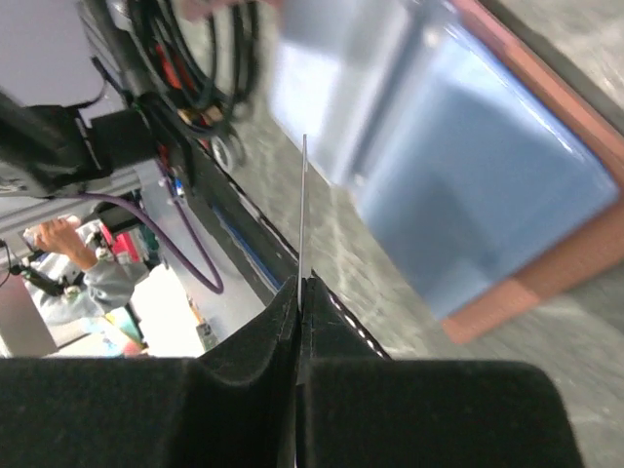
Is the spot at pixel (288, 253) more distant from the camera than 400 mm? no
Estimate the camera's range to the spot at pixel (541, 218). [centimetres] about 11.4 cm
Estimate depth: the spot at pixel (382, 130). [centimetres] about 15.5 cm
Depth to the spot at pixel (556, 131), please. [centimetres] about 10.1 cm
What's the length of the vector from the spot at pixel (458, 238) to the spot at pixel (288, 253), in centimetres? about 18.7 cm
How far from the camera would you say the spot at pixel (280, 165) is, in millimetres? about 268 mm
